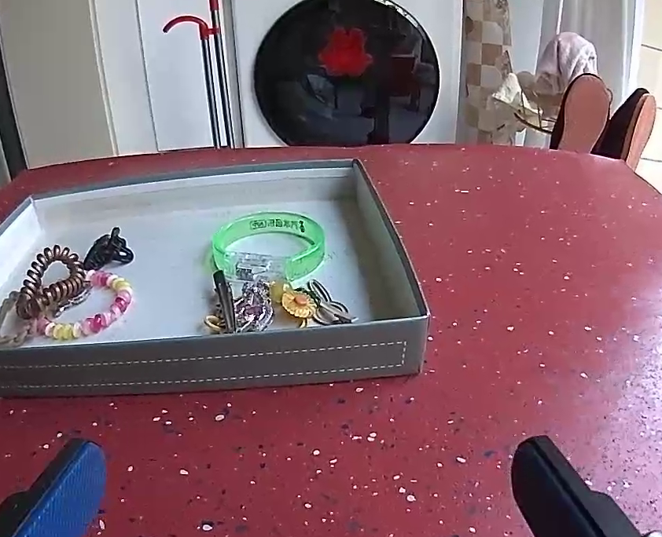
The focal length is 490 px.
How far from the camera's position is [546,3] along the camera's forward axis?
1131 millimetres

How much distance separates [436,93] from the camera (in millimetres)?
1258

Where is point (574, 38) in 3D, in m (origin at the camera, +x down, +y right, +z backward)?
(-0.530, 0.555, -0.912)

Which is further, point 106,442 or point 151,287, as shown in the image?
point 151,287

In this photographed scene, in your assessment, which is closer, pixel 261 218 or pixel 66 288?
pixel 66 288

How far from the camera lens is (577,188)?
0.436 metres

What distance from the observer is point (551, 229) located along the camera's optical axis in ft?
1.203

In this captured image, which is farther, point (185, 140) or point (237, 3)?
point (185, 140)

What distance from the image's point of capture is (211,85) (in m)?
1.053

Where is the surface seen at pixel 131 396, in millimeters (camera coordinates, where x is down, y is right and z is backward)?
(64, -100, -223)

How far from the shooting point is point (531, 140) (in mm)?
1129

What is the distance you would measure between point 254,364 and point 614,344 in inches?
8.15

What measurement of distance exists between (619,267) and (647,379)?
0.121m

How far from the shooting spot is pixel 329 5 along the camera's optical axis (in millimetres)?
1122

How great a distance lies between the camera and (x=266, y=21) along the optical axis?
1.144 m

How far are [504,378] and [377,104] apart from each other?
115.6cm

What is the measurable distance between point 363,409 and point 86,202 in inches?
11.90

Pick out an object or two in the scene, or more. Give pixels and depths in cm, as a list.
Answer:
- red table [557, 358]: 24.2 cm
